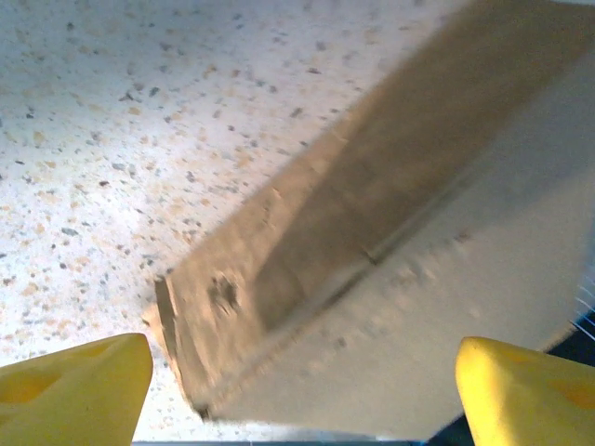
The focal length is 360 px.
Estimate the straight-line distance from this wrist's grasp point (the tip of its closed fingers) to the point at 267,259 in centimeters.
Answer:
3.4

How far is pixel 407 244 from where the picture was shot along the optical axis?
10.6cm

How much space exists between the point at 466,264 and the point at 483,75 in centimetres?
6.5

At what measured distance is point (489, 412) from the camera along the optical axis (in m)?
0.078

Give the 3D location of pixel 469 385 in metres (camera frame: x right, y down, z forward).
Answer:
(0.041, 0.039, 0.086)

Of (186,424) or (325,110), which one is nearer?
(325,110)

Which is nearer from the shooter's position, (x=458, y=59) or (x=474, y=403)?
(x=474, y=403)

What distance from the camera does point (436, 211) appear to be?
10.3 centimetres

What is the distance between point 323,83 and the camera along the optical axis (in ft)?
0.397

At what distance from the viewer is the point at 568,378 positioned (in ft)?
0.226

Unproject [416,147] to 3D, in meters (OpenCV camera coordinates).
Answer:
(0.036, -0.023, 0.110)

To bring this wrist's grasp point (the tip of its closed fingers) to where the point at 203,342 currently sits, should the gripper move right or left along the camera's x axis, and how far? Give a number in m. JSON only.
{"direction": "left", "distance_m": 0.031}

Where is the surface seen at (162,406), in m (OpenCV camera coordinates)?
(-0.073, 0.099, 0.194)

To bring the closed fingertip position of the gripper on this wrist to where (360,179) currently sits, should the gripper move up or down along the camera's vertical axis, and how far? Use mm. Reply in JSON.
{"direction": "up", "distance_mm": 48}

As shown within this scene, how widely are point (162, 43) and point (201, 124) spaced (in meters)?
0.025

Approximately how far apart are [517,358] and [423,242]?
0.042 meters

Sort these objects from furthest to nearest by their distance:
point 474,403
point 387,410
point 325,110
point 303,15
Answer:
1. point 387,410
2. point 325,110
3. point 303,15
4. point 474,403

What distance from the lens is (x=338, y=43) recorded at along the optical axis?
11.5cm

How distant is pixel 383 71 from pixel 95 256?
0.392 feet

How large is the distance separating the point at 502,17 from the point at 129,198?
13.5 centimetres

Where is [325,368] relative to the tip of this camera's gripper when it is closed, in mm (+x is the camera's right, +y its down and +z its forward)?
(9, 18, 36)

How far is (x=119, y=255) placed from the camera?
0.414 feet

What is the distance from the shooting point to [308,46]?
11.1 cm

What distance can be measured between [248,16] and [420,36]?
0.211 feet

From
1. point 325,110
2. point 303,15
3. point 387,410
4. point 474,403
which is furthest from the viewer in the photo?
point 387,410

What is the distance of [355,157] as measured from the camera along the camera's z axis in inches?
4.72
